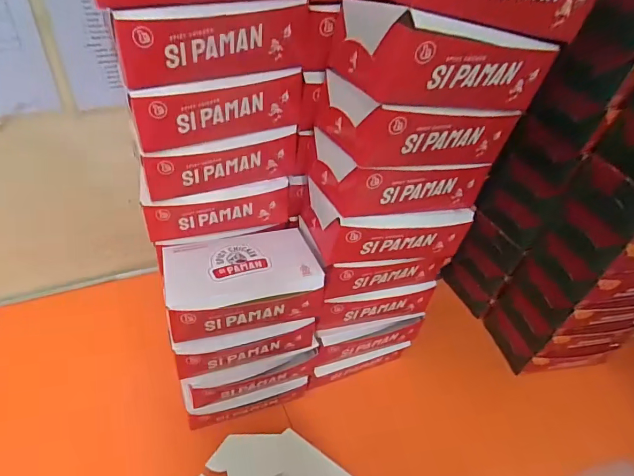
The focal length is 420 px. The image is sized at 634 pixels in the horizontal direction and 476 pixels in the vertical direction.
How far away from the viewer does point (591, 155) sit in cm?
56.2

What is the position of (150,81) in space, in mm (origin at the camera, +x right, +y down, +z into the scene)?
(-155, -144, 379)

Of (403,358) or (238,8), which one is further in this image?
(403,358)

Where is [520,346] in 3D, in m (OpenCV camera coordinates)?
(0.335, 0.182, 0.725)

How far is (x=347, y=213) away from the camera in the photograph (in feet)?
1.504

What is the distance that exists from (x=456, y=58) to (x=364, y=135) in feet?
0.319

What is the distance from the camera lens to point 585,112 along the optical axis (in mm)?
560

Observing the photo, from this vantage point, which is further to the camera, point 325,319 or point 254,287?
point 325,319

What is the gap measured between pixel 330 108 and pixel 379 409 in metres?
0.734

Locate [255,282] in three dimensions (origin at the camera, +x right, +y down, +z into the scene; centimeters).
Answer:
(-7.0, 5.0, 46.4)

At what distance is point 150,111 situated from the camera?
1.286 feet

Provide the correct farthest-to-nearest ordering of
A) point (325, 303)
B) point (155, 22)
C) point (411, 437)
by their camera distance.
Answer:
point (411, 437) > point (325, 303) > point (155, 22)

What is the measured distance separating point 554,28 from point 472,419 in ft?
2.236

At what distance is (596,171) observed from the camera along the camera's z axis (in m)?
0.559

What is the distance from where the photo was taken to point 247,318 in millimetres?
465

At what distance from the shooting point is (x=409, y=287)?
58.9 cm

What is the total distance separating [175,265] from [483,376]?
2.022 ft

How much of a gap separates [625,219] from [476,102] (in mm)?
273

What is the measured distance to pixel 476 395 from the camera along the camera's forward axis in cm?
81.0

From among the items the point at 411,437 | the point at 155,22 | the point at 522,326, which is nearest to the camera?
the point at 155,22

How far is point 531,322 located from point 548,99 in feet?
1.107

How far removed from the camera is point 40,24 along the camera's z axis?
50.5cm
